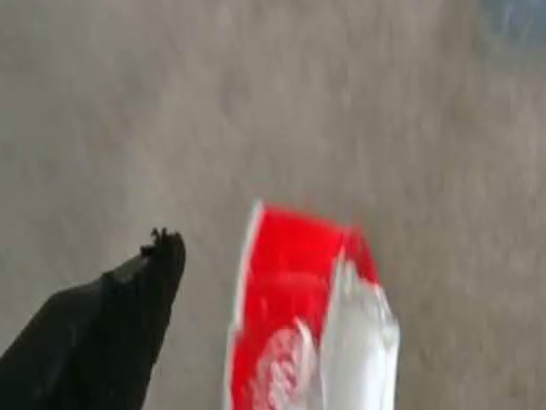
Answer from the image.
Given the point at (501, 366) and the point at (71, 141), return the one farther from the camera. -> point at (71, 141)
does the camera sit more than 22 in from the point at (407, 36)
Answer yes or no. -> No
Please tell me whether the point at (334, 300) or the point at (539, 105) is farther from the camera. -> point at (539, 105)
